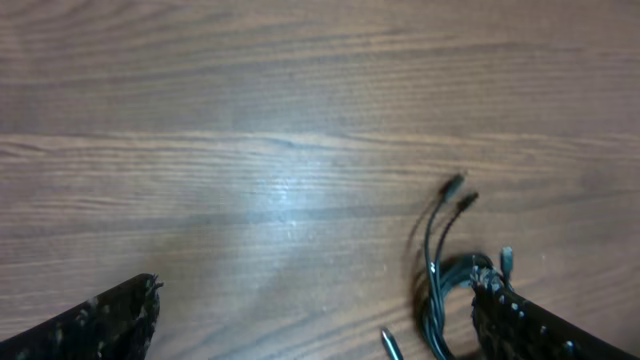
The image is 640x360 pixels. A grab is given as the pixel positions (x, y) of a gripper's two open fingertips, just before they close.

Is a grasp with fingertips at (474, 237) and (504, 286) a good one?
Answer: Yes

